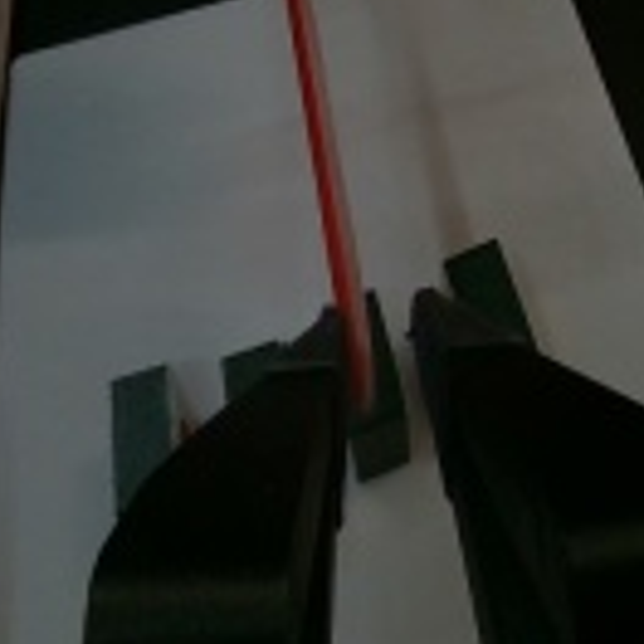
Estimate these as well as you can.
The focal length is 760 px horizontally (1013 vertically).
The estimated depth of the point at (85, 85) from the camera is 36 cm.
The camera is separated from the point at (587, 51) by 32 cm.
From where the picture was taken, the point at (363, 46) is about 34 cm away.
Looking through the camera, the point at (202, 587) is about 7 cm away.
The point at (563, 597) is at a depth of 8 cm.
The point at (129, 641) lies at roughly 7 cm from the camera.
